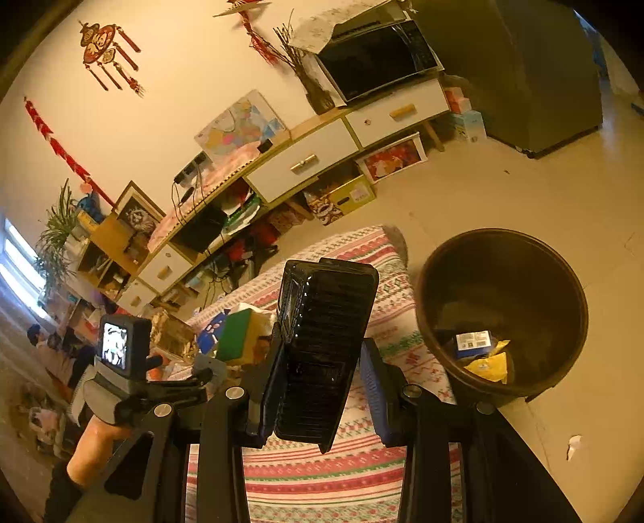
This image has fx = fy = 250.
<question>Which one is closer to the lens, the low cabinet at (305, 160) or the black ribbed plastic tray at (322, 345), in this image?
(A) the black ribbed plastic tray
(B) the low cabinet</question>
<answer>(A) the black ribbed plastic tray</answer>
<question>The surface at (141, 408) — depth?
(A) 10.9 centimetres
(B) 27.9 centimetres
(C) 17.4 centimetres
(D) 6.8 centimetres</question>
<answer>(C) 17.4 centimetres</answer>
<question>Work out whether the surface at (294, 79) or the brown bin at (502, 250) is the more distant one.
(A) the brown bin at (502, 250)
(B) the surface at (294, 79)</question>
<answer>(B) the surface at (294, 79)</answer>
<question>The surface at (346, 284) and the surface at (122, 299): which one is nearer to the camera?
(A) the surface at (346, 284)
(B) the surface at (122, 299)</question>
<answer>(A) the surface at (346, 284)</answer>
<question>Which of the two, the surface at (211, 175) or the surface at (323, 249), is further from the camera?
(A) the surface at (323, 249)
(B) the surface at (211, 175)</question>
<answer>(B) the surface at (211, 175)</answer>
<question>Give me the depth of the surface at (234, 147).
(A) 59.8 centimetres
(B) 106.5 centimetres</question>
<answer>(B) 106.5 centimetres</answer>
<question>If you stretched a string from the black ribbed plastic tray at (322, 345) straight to the surface at (122, 299), how long would it be?
(A) 342.4 centimetres
(B) 176.3 centimetres
(C) 664.9 centimetres</question>
<answer>(B) 176.3 centimetres</answer>
